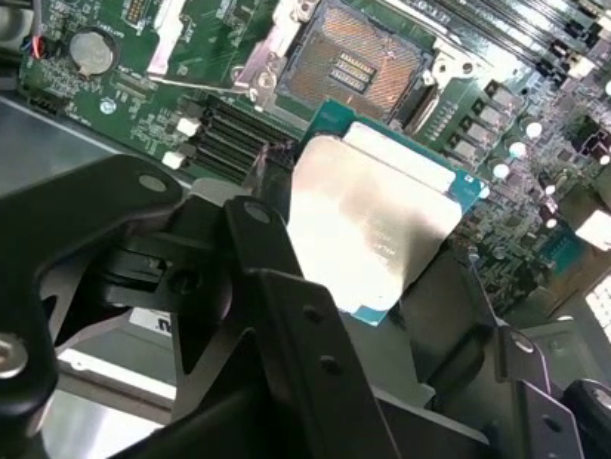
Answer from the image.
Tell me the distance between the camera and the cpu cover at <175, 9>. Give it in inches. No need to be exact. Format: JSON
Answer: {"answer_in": 9}
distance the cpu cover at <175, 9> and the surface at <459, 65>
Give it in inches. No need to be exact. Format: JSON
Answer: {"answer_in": 5}
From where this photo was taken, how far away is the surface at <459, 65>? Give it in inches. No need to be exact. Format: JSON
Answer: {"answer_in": 11}
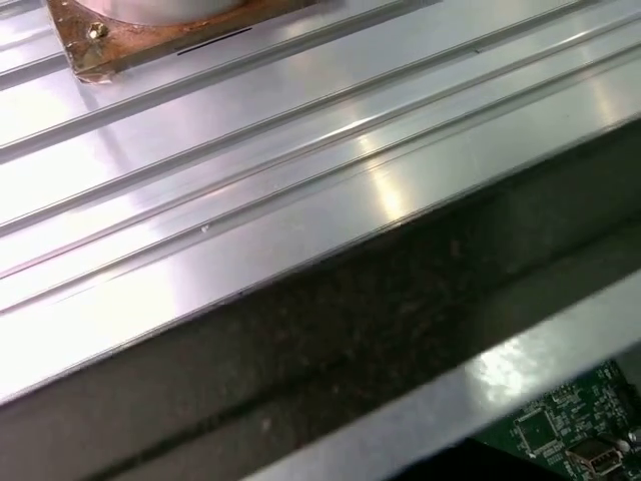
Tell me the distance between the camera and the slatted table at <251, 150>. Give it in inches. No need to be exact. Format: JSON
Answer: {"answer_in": 8}
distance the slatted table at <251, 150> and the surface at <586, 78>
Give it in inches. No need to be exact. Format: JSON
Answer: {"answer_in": 8}
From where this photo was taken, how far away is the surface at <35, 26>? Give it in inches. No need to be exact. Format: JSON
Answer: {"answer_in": 8}
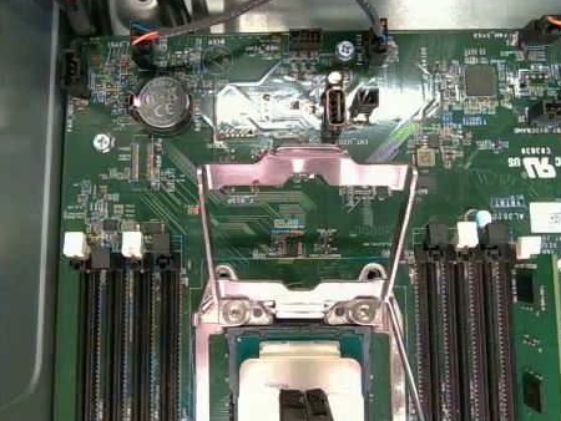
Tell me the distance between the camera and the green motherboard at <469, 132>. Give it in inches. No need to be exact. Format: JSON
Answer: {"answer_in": 7}
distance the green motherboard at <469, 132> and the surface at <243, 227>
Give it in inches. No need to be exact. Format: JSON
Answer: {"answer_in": 4}
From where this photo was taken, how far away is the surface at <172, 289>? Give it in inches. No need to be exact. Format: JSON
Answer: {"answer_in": 7}
